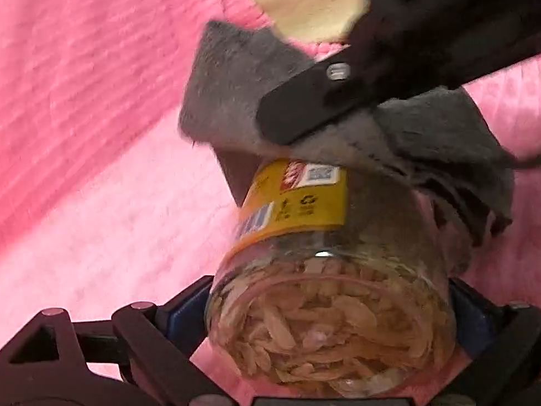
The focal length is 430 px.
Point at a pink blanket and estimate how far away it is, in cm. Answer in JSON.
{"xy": [51, 10], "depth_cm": 39.0}
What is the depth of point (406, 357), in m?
0.11
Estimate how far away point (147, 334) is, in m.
0.09
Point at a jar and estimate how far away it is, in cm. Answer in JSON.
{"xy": [331, 292], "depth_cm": 10.8}
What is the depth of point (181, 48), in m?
0.59
